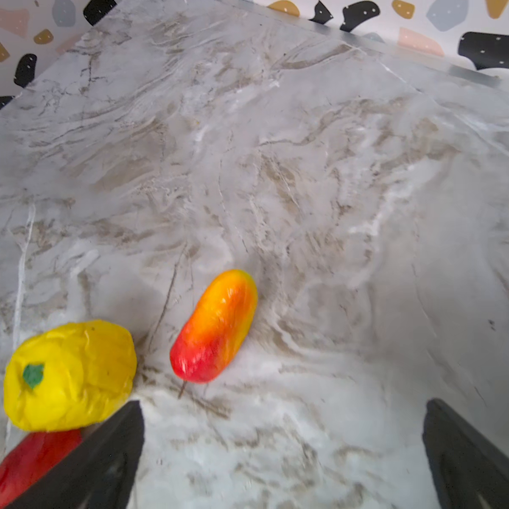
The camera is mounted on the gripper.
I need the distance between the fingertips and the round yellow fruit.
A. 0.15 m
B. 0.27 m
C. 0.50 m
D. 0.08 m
A

